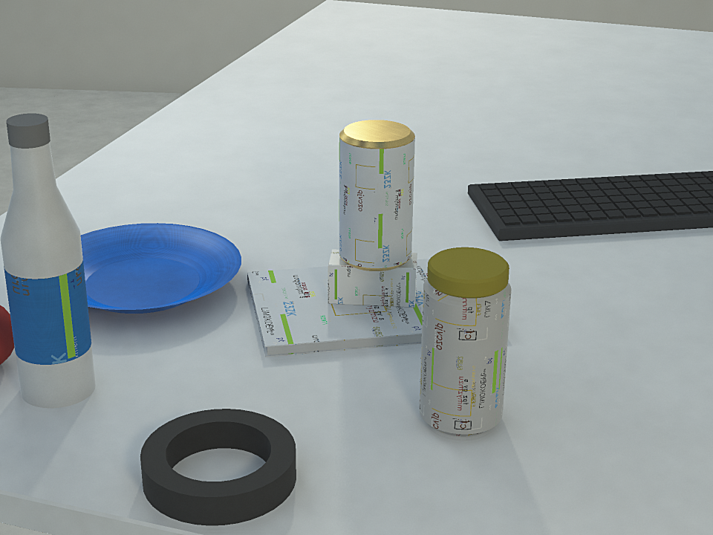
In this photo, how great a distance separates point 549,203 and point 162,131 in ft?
1.76

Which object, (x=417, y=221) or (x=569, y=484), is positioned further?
(x=417, y=221)

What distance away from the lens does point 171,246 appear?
1.22 metres

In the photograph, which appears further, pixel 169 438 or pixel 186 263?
pixel 186 263

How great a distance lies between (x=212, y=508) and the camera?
0.82 metres

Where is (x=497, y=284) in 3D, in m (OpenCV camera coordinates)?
(0.103, 0.012, 0.878)

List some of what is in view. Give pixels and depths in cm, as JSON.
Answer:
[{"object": "bottle", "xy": [44, 276], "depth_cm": 91.3}, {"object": "jar", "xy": [464, 340], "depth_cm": 88.7}]

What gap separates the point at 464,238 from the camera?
1.26 metres

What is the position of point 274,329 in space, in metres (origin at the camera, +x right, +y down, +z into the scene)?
(-0.072, 0.055, 1.060)

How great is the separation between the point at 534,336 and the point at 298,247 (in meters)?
0.29

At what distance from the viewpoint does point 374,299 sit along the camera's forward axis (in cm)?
109.8

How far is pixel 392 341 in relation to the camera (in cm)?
105.7

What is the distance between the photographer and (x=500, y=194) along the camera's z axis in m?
1.34

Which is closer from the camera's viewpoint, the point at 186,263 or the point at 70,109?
the point at 186,263

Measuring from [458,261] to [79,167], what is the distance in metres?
0.69

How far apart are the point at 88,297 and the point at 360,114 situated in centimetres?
61.1

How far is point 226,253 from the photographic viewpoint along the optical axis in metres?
1.18

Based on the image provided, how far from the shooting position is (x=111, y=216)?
131.1 centimetres
